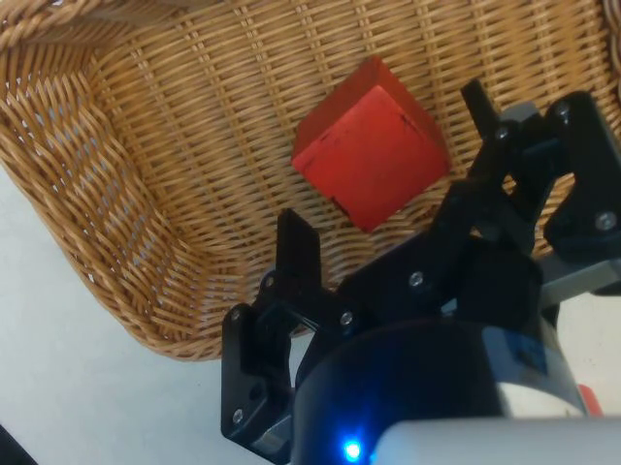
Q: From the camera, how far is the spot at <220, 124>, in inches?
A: 11.9 in
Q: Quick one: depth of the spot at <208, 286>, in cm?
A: 33.8 cm
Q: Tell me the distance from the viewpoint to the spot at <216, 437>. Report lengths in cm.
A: 43.8 cm
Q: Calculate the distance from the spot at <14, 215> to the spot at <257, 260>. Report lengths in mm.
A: 149 mm
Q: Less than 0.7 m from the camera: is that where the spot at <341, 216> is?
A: Yes
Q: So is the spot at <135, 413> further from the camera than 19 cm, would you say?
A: Yes
